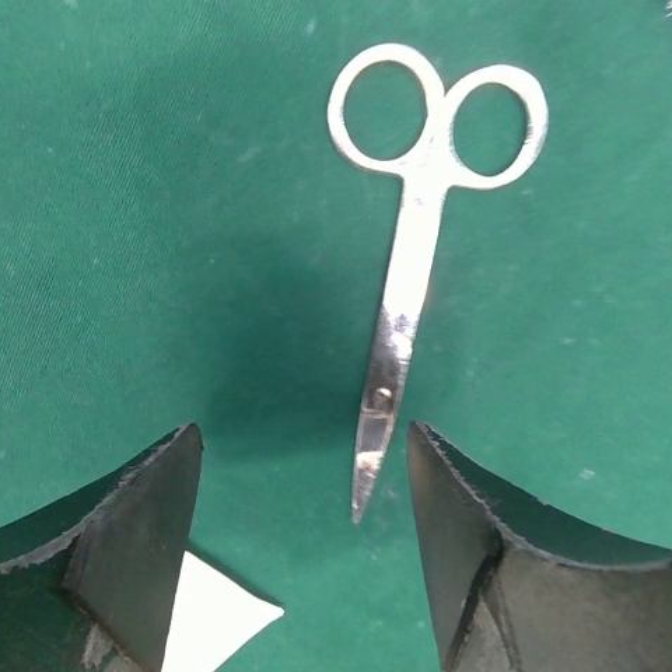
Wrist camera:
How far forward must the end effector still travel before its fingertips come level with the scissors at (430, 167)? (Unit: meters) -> 0.043 meters
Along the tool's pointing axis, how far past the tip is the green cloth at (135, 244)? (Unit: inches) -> 1.2 inches
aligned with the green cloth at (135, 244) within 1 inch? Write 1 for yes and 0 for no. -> 0
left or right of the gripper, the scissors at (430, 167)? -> Right
